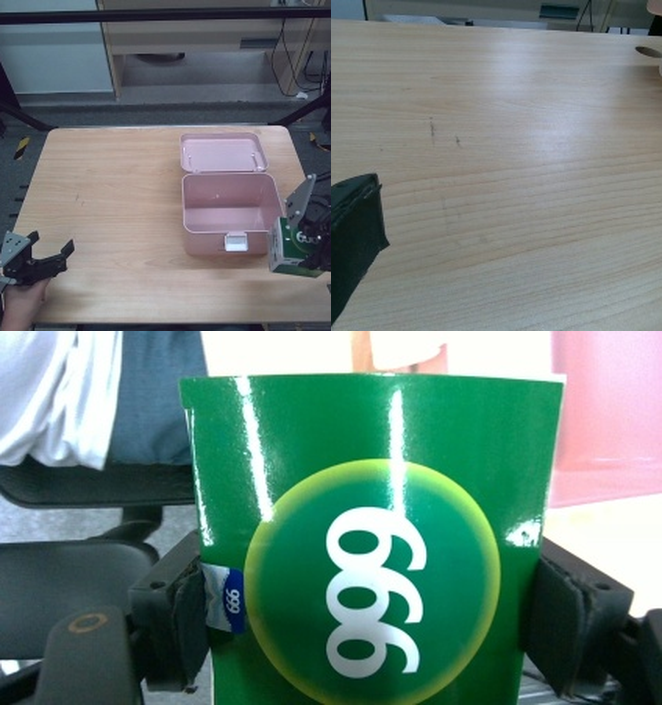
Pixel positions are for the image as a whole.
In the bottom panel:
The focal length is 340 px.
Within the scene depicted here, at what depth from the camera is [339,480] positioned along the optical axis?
6.0 centimetres

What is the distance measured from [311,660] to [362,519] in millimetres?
31

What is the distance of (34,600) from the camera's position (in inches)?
11.12

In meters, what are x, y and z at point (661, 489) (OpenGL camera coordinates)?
(0.294, 0.025, -0.300)

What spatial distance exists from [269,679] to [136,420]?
325 mm

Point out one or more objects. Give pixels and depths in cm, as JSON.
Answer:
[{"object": "green box", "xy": [375, 565], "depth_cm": 6.4}]

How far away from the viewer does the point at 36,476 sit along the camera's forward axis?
1.368 ft

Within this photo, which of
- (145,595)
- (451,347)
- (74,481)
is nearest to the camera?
(145,595)

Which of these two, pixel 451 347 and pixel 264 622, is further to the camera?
pixel 451 347

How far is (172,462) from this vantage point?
396 mm

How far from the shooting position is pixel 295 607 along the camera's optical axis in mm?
66

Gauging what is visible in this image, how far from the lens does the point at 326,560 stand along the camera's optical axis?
0.208ft

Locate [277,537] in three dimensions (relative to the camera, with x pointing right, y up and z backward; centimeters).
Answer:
(-1.0, -0.4, -6.3)

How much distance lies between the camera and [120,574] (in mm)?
282

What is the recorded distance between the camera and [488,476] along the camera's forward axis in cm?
6.2

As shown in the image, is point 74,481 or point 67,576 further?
point 74,481

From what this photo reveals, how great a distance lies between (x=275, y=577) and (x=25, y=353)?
0.348 metres

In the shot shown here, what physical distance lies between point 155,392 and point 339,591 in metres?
0.309
